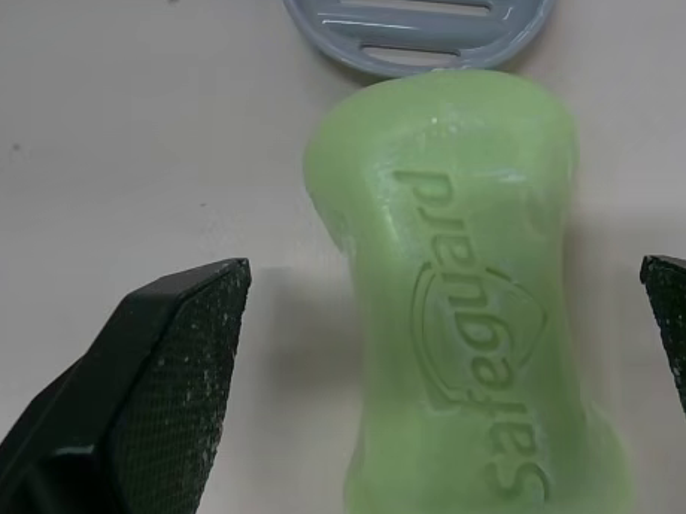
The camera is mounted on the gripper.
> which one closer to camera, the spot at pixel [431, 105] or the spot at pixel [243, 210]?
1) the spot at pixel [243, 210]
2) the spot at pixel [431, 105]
2) the spot at pixel [431, 105]
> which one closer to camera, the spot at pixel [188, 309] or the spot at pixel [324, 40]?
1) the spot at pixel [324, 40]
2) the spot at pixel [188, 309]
2) the spot at pixel [188, 309]
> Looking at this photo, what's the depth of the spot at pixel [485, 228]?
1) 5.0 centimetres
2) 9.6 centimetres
2) 9.6 centimetres
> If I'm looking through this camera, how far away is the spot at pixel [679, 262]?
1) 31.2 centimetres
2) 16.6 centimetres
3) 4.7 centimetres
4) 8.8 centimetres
4) 8.8 centimetres
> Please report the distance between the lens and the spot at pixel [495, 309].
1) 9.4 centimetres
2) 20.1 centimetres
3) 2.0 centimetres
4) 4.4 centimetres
1) 9.4 centimetres
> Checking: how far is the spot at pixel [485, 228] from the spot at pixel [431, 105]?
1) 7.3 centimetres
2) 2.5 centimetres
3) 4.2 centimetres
2) 2.5 centimetres
